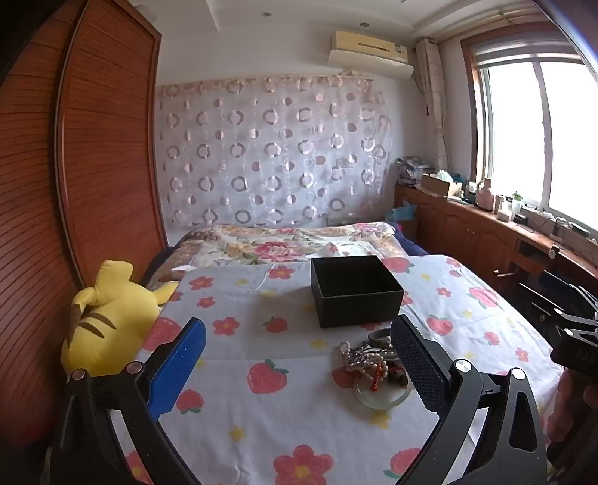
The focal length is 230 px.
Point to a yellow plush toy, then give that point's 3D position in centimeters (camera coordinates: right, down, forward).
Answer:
[108, 321], at (-49.9, 17.8, 43.0)

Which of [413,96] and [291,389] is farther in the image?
[413,96]

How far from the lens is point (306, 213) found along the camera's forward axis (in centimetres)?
226.7

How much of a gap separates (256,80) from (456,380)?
235.0 centimetres

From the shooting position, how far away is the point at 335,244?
122.0cm

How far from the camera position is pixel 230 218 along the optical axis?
2177mm

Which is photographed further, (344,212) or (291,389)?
(344,212)

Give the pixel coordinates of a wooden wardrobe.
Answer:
(56, 187)

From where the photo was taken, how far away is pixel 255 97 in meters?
1.737

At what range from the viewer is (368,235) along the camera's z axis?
55.25 inches

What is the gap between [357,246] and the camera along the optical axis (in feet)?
4.252

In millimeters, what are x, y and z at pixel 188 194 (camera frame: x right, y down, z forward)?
(-1075, -582, 2015)

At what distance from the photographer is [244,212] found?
7.132ft

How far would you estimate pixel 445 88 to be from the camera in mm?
1498

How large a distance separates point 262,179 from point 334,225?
865 mm

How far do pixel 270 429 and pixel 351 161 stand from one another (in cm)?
225.5

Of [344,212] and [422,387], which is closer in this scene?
[422,387]

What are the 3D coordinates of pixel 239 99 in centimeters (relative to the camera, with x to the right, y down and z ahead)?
(-54.2, -142.0, 172.4)

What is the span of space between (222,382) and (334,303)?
7.15 inches
